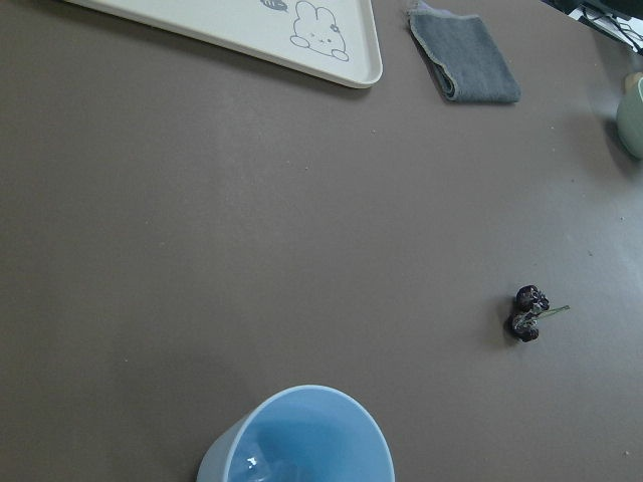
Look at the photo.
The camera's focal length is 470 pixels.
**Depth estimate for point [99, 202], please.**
0.276 m.

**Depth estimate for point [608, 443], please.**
0.395 m.

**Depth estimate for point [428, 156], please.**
0.438 m.

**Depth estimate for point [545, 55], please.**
0.644 m.

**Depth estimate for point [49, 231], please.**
0.257 m.

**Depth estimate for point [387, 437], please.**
0.302 m.

